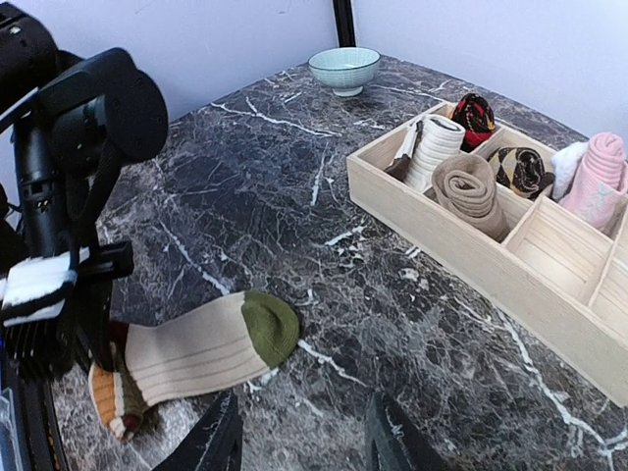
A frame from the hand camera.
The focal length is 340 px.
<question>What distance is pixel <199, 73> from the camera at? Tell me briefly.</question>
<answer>Somewhere near 22.1 inches.</answer>
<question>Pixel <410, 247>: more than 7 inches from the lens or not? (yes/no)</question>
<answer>Yes</answer>
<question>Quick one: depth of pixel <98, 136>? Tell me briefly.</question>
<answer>5.9 inches from the camera.</answer>
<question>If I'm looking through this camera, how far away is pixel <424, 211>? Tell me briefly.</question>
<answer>9.7 inches.</answer>
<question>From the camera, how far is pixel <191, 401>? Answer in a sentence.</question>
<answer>The camera is 8.6 inches from pixel <191, 401>.</answer>
